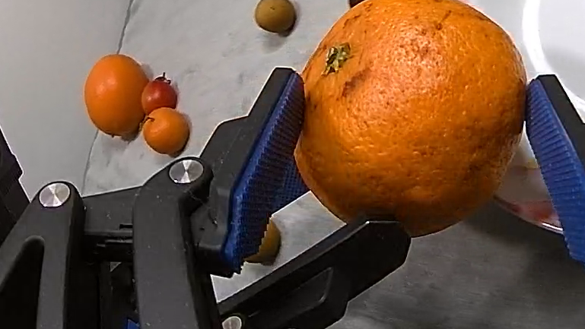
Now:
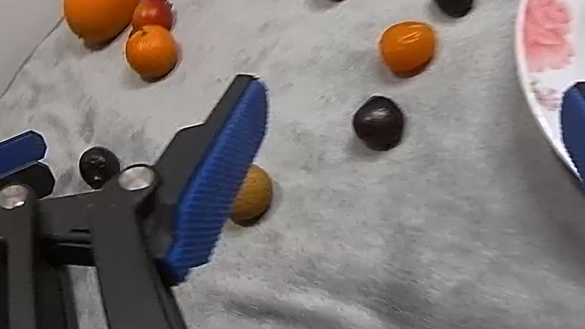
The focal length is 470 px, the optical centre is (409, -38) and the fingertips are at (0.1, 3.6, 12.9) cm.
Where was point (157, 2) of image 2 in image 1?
[158, 84]
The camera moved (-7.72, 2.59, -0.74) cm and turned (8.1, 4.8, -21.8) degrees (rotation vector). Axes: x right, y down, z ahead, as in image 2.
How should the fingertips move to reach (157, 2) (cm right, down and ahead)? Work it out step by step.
Match in image 1: (158, 84)
Lens distortion: too large to triangulate
Depth by eye ≈ 31.0 cm
Right of the camera ≈ -18.5 cm
Down from the camera ≈ 3.0 cm
Offset = (right, down, depth) − fingertips = (-18.5, 3.0, 31.0) − (0.1, 3.6, 12.9) = (-18.6, -0.6, 18.1) cm
Between the fingers? no
